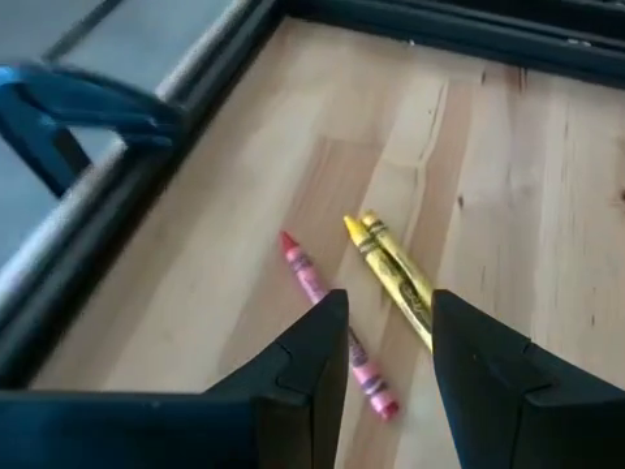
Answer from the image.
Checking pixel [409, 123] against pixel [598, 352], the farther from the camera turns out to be pixel [409, 123].
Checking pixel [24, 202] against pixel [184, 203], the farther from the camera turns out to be pixel [24, 202].
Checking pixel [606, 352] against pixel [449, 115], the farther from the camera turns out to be pixel [449, 115].
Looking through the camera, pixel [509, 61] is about 26.5 centimetres away.
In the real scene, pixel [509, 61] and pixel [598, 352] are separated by 19.1 centimetres, point to point.
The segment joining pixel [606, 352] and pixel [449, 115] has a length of 15.0 centimetres.
